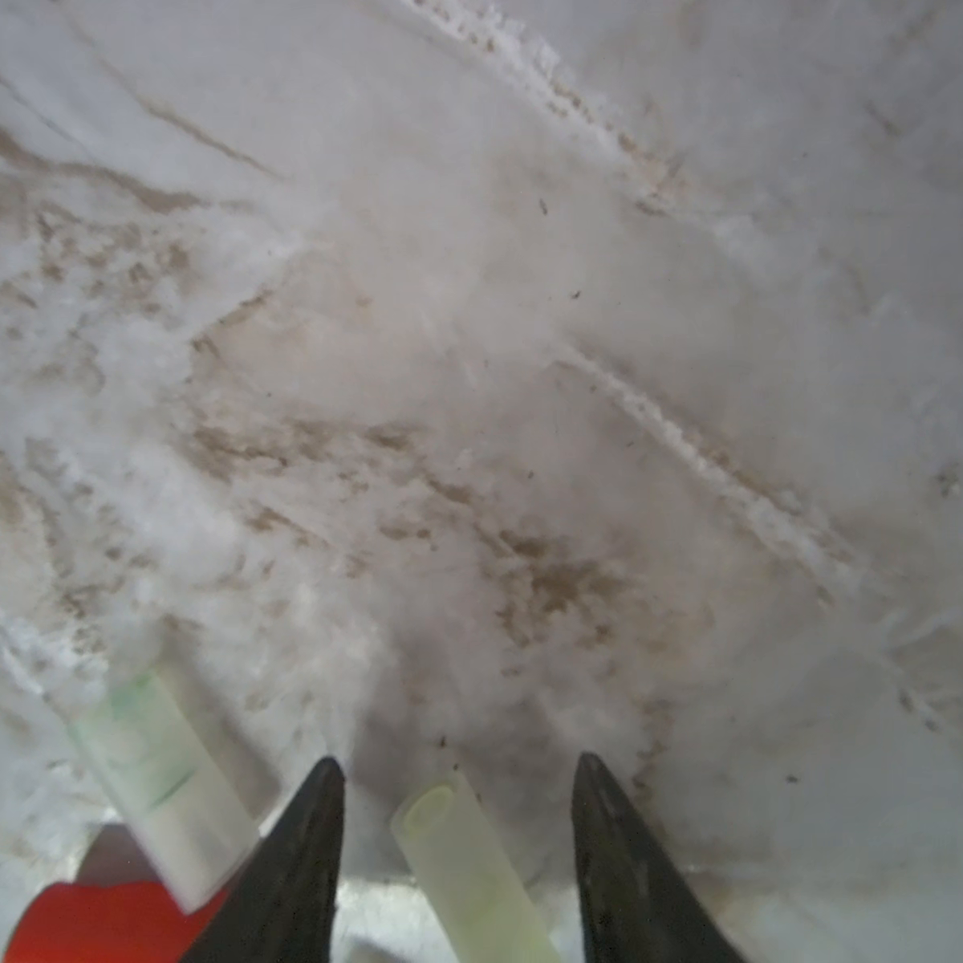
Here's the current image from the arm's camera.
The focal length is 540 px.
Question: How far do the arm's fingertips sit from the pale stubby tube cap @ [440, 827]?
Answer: 1.3 centimetres

